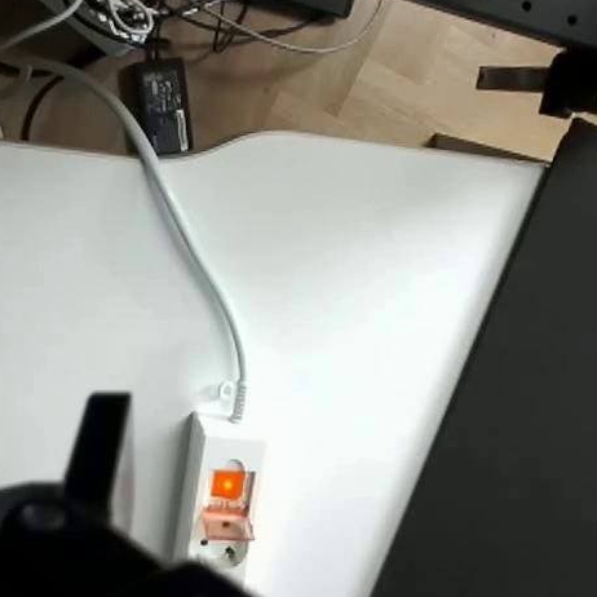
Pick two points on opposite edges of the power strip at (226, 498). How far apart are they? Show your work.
Actual size: about 5.1 cm
Edges: (182, 493), (255, 502)
Size in pixels = sqrt((255 - 182)^2 + (502 - 493)^2) = 74 px
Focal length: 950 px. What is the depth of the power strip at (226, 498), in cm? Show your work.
Depth = focal length * actual size / size in pixels = 950 * 5.1 / 74 = 65.5 cm
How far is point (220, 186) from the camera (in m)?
0.615
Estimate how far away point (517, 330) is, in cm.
67.7
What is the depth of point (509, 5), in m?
0.599
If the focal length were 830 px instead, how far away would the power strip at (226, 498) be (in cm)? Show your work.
Depth = focal length * actual size / size in pixels = 830 * 5.1 / 74 = 57.2 cm
